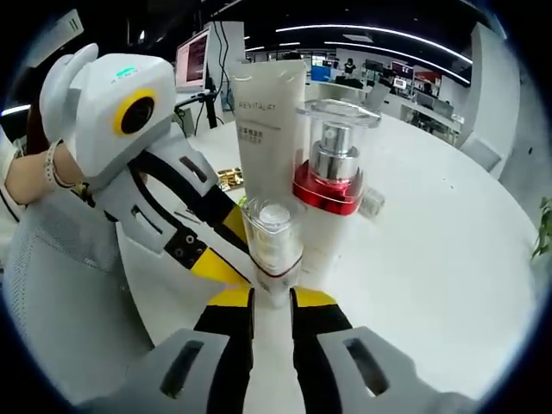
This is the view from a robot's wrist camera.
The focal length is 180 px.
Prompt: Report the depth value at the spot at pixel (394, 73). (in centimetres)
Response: 277.1 cm

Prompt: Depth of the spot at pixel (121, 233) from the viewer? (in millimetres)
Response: 234 mm

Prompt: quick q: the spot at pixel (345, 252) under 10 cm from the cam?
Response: no

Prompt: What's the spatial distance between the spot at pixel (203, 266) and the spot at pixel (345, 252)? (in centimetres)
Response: 16.3 cm

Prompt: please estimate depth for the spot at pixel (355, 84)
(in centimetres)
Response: 181.7 cm

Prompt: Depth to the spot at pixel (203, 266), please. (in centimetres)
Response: 11.1 cm

